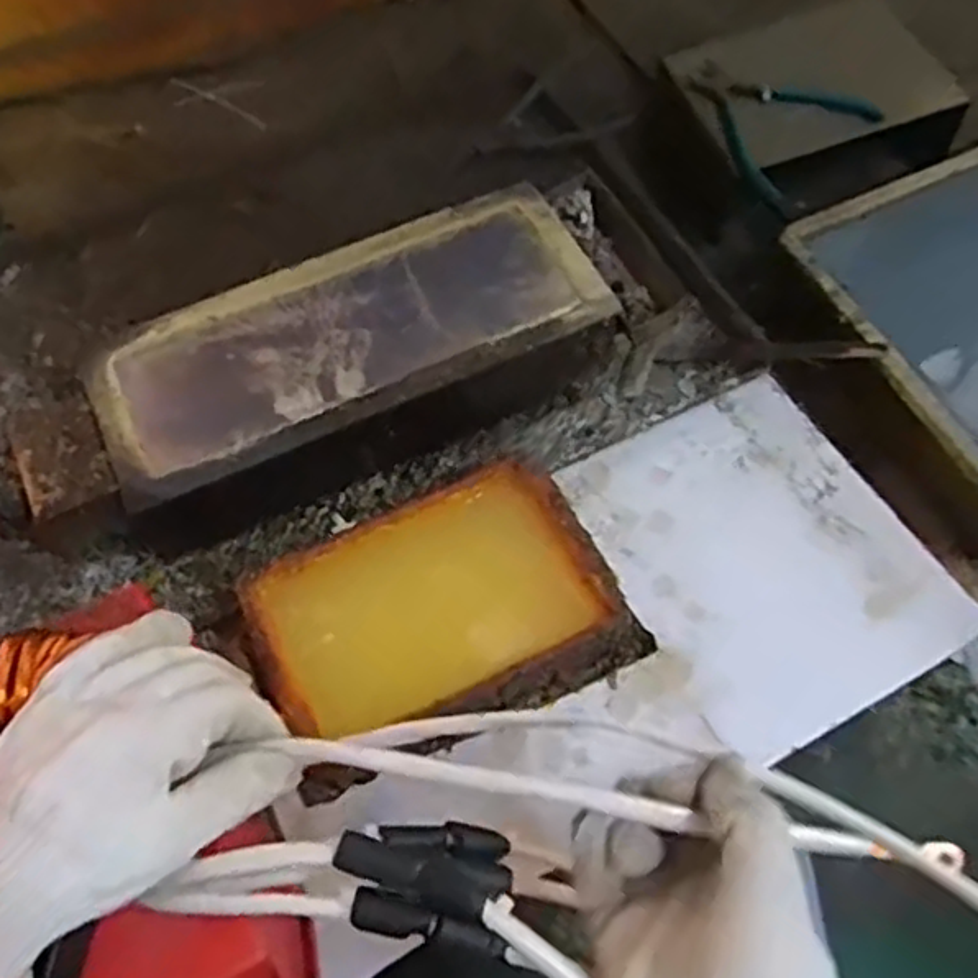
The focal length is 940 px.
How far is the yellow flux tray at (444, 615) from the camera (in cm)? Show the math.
Edge pixels: (265, 694), (596, 545)
True span parallel to the image plane ≈ 22.2 cm
Span in pixels = √((596 - 265)² + (694 - 545)²) = 363 px
Depth = focal length × true span / span in pixels = 940 × 22.2 / 363 = 57.5 cm
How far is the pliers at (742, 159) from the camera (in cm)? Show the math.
Edge pixels: (688, 78), (884, 117)
True span parallel to the image plane ≈ 15.6 cm
Span in pixels = √((884 - 688)² + (117 - 78)²) = 200 px
Depth = focal length × true span / span in pixels = 940 × 15.6 / 200 = 73.3 cm
